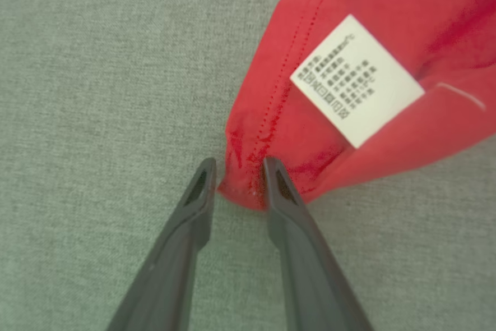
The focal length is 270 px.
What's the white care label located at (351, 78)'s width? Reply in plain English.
Edge to edge, the white care label located at (351, 78) spans 1.4 inches.
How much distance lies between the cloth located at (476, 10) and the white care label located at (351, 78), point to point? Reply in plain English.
The cloth located at (476, 10) and the white care label located at (351, 78) are 2.8 inches apart.
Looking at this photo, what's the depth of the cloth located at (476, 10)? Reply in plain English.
The cloth located at (476, 10) is at a depth of 4.2 inches.
